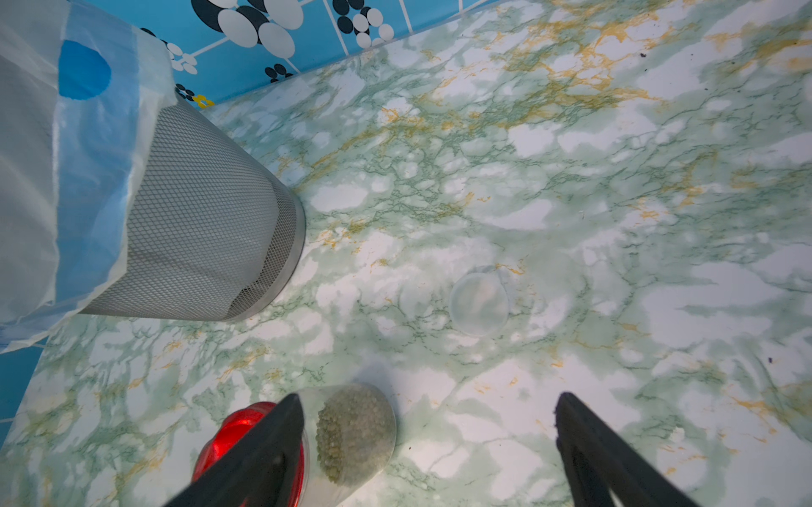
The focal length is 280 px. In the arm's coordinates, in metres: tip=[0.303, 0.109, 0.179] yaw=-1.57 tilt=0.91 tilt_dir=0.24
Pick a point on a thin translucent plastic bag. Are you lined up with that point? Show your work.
Thin translucent plastic bag: pixel (86, 71)
Where the gripper would land if it went straight down: (481, 391)
Gap right in the image ≈ -0.155 m
Gap up in the image ≈ 0.136 m
Image right, in the arm's axes = (cos(yaw), sin(yaw)) = (cos(-1.57), sin(-1.57)) = (0.001, -1.000)
Image up, in the arm's axes = (-sin(yaw), cos(yaw)) = (1.000, 0.001)
Move = gap right × image right + gap up × image up = -0.155 × (0.001, -1.000) + 0.136 × (1.000, 0.001) = (0.136, 0.155) m
New position = tip + move = (0.303, 0.109) + (0.136, 0.155) = (0.439, 0.264) m
Length of the move = √(0.136² + 0.155²) = 0.206 m
Lined up (within 0.02 m)? 0.206 ≥ 0.02, so no
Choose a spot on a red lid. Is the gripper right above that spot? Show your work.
Red lid: pixel (241, 421)
Where the gripper would land if it went straight down: (481, 391)
Gap right in the image ≈ -0.113 m
Gap up in the image ≈ -0.012 m
Image right, in the arm's axes = (cos(yaw), sin(yaw)) = (cos(-1.57), sin(-1.57)) = (0.001, -1.000)
Image up, in the arm's axes = (-sin(yaw), cos(yaw)) = (1.000, 0.001)
Move = gap right × image right + gap up × image up = -0.113 × (0.001, -1.000) + (-0.012) × (1.000, 0.001) = (-0.012, 0.113) m
New position = tip + move = (0.303, 0.109) + (-0.012, 0.113) = (0.291, 0.222) m
Length of the move = √((-0.012)² + 0.113²) = 0.114 m
Lined up (within 0.02 m)? 0.114 ≥ 0.02, so no
